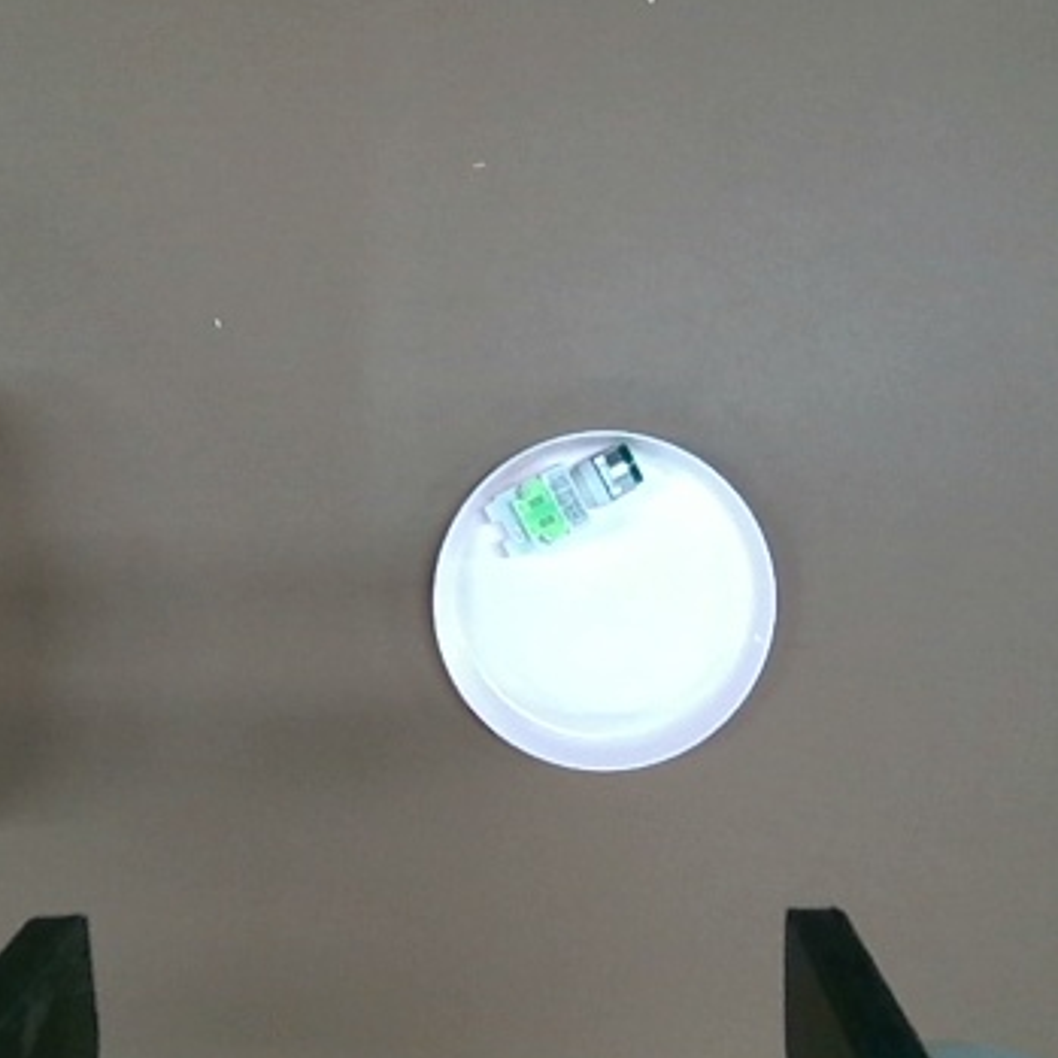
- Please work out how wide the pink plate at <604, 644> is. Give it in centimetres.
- about 18.6 centimeters
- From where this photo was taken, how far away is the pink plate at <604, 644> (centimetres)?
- about 64.8 centimeters
